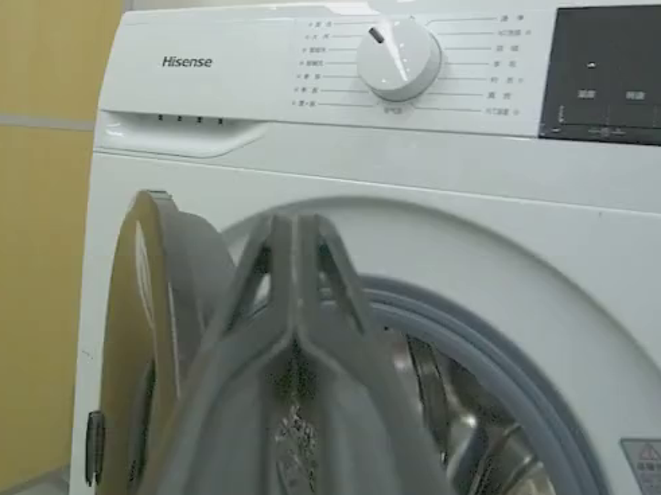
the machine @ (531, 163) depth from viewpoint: 425 mm.
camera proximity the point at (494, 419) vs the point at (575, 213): The point at (575, 213).
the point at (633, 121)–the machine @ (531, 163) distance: 63 mm.
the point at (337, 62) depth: 503 mm.
